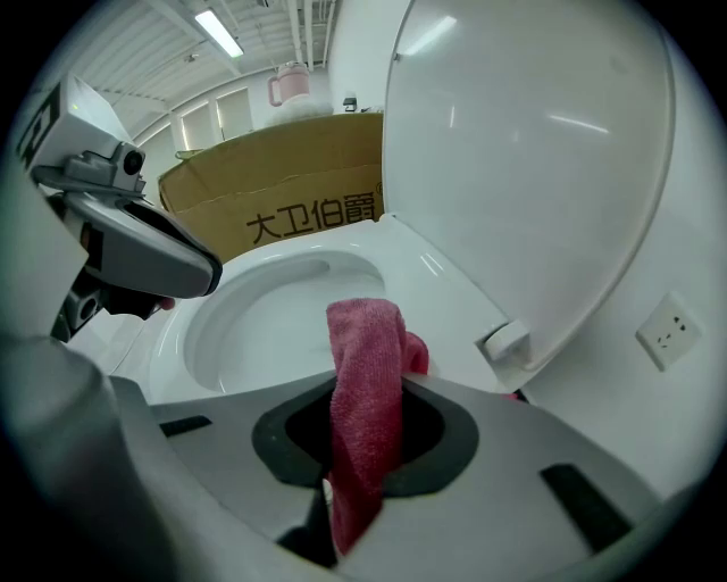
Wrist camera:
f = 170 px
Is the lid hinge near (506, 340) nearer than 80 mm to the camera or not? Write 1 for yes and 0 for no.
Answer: 0
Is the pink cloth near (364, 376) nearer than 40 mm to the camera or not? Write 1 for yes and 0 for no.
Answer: 0
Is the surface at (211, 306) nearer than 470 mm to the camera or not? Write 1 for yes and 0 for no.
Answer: 1
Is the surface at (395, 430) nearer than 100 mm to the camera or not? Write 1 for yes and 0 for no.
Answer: 1
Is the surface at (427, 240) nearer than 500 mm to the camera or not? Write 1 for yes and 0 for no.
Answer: 1
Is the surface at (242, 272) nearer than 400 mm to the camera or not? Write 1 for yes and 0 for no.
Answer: 1
